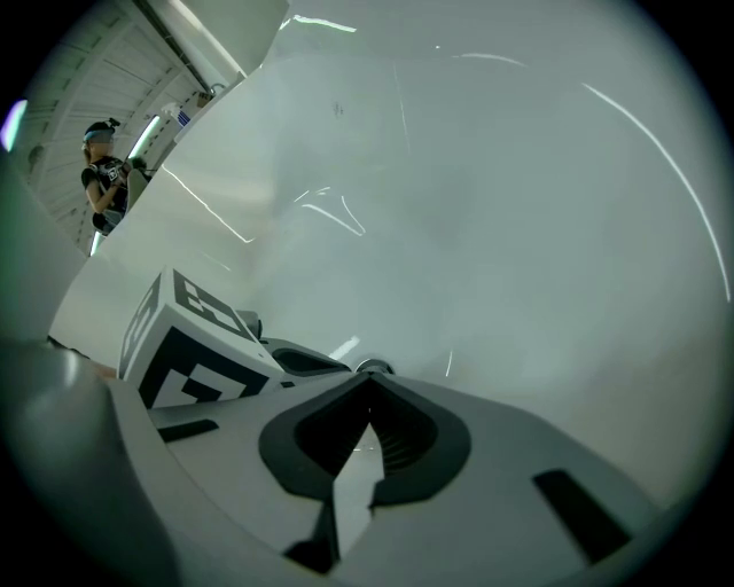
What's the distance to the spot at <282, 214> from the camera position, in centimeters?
The depth is 56 cm.

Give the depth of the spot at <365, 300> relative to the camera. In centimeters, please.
Depth: 29 cm.

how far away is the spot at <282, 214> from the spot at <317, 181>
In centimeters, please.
Best guess: 19 cm.

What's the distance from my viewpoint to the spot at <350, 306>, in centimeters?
Roughly 30 cm from the viewpoint.

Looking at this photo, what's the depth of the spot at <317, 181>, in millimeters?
Estimated at 461 mm.

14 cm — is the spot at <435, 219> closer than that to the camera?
no

